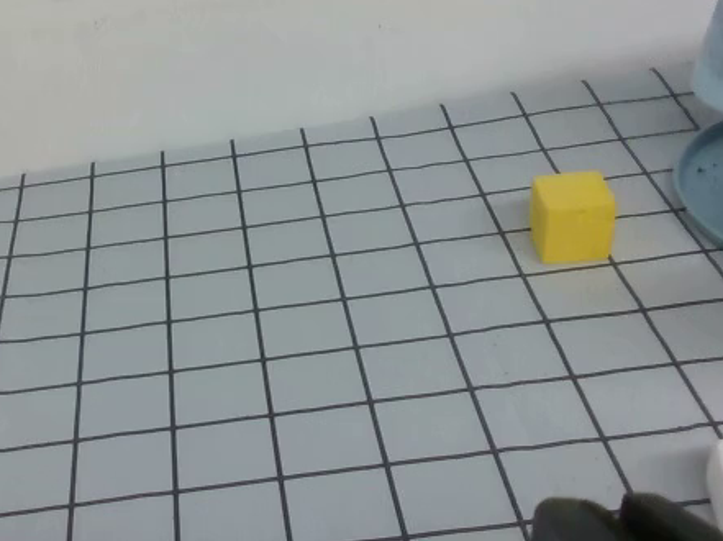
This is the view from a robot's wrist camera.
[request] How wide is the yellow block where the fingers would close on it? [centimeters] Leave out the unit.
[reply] 4.7
